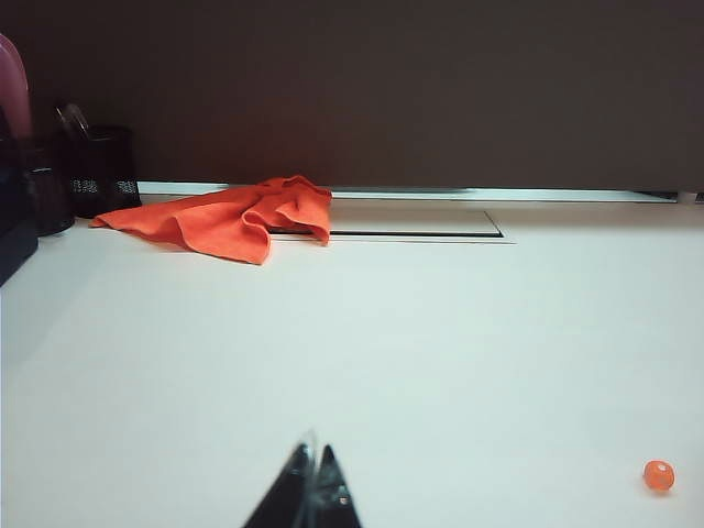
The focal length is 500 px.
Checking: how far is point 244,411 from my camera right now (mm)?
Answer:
Approx. 333 millimetres.
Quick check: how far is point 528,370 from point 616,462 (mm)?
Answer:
Approx. 91 millimetres.
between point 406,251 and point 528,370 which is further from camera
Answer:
Point 406,251.
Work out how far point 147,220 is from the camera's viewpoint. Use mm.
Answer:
Approx. 593 millimetres.
